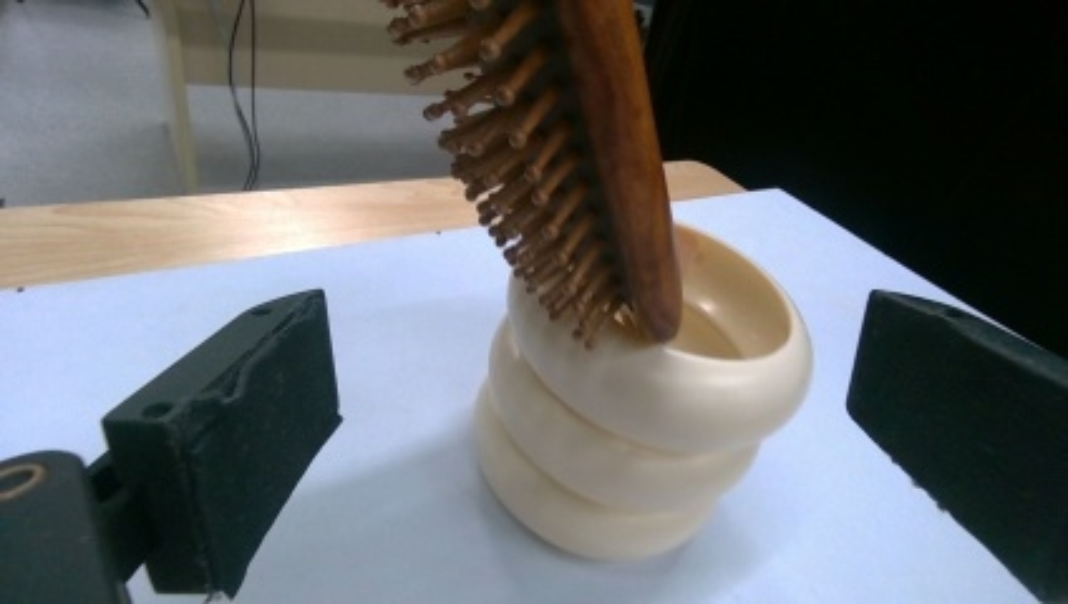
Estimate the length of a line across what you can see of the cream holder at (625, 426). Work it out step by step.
Physical size ~ 12.6 cm
Edge pixels: (516, 514), (730, 250)
Apparent size = sqrt((730 - 516)**2 + (514 - 250)**2) = 340 px
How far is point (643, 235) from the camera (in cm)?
10.9
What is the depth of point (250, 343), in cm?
7.3
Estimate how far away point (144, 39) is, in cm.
221.7
